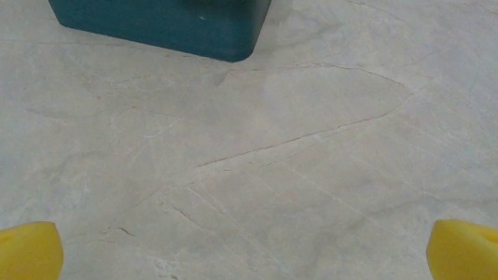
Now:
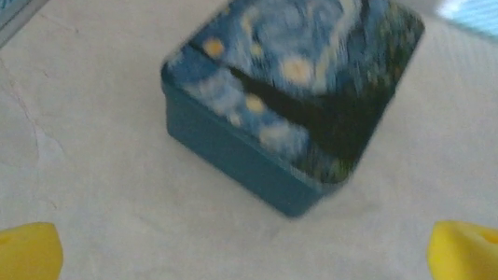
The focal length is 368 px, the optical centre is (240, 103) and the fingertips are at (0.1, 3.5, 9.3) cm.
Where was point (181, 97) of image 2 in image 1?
out of view
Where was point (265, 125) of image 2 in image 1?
out of view
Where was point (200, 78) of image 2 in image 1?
out of view
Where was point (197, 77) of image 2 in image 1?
out of view
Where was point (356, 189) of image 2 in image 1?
[305, 16]
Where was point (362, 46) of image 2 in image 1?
out of view
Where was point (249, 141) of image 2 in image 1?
out of view
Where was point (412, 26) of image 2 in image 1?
out of view
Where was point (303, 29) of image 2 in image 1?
out of view
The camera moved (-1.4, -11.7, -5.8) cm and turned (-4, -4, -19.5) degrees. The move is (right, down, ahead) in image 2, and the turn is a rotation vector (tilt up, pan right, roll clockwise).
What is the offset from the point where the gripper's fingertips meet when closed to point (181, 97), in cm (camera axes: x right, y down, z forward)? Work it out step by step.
Same point in image 1: out of view, so can't triangulate
Depth ≈ 21.8 cm
Right of the camera = (x − centre x) × depth / focal length = (181 − 240) × 21.8 / 368 = -3.5 cm
Down from the camera = (y − centre y) × depth / focal length = (97 − 103) × 21.8 / 368 = -0.4 cm
Offset = (right, down, depth) − fingertips = (-3.5, -0.4, 21.8) − (0.1, 3.5, 9.3) = (-3.6, -3.9, 12.5) cm
Would closing now pinch that exact spot? no
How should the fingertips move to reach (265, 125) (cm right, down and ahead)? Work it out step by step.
Same point in image 1: out of view, so can't triangulate
Depth ≈ 21.1 cm
Right of the camera = (x − centre x) × depth / focal length = (265 − 240) × 21.1 / 368 = 1.4 cm
Down from the camera = (y − centre y) × depth / focal length = (125 − 103) × 21.1 / 368 = 1.3 cm
Offset = (right, down, depth) − fingertips = (1.4, 1.3, 21.1) − (0.1, 3.5, 9.3) = (1.3, -2.2, 11.8) cm
Would closing now pinch that exact spot? no
